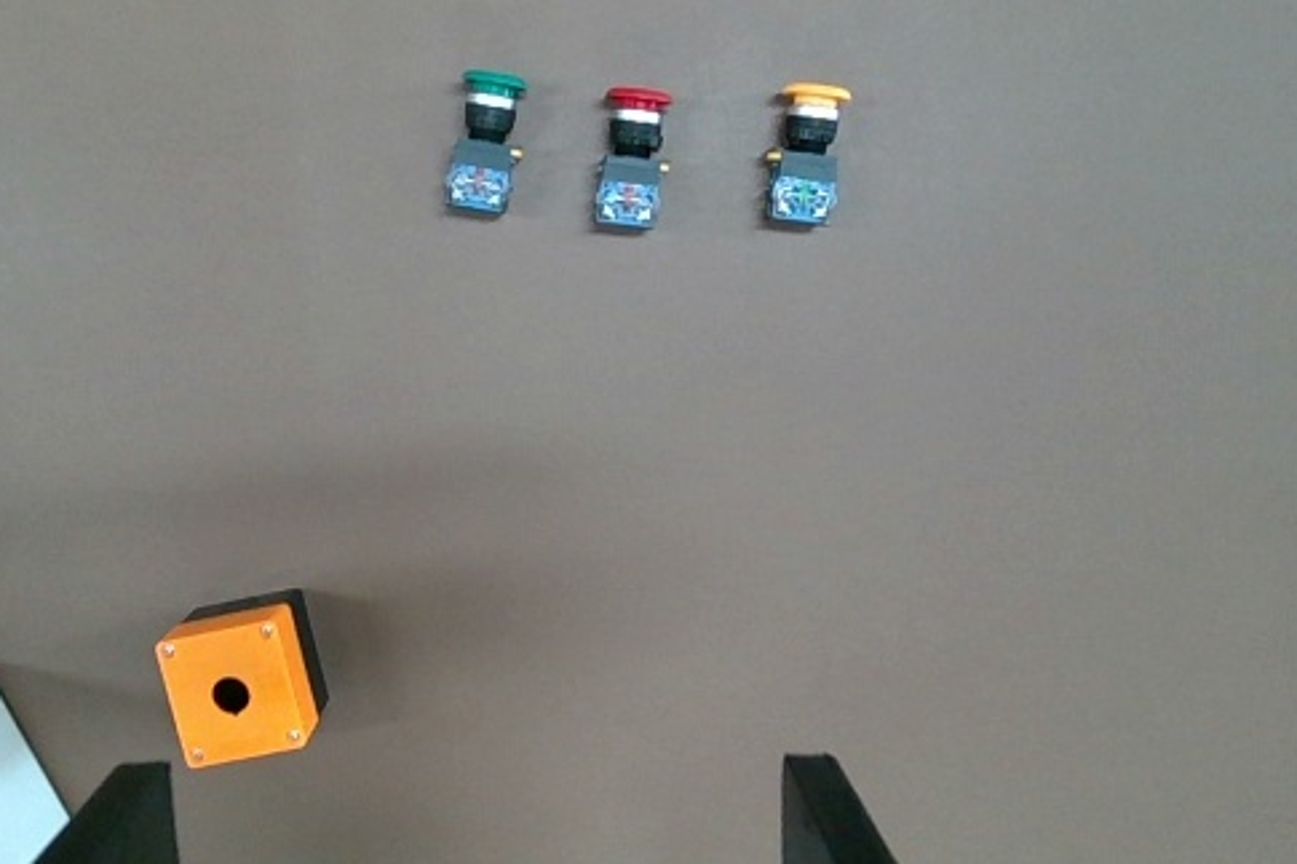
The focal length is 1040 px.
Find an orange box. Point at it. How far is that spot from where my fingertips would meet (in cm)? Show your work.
Where the fingertips would meet: pixel (478, 777), depth ≈ 16.4 cm
Orange box: pixel (239, 664), depth ≈ 59.0 cm
Ahead = object depth - fingertip depth = 59.0 - 16.4 = 42.6 cm
Right of the fingertips ≈ -16.5 cm
Down from the fingertips ≈ 9.2 cm
Total distance = √(ahead² + right² + down²) = √(42.6² + (-16.5)² + 9.2²) = 46.6 cm
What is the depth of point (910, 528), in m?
0.64
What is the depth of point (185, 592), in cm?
65.1
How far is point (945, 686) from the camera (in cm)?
65.2
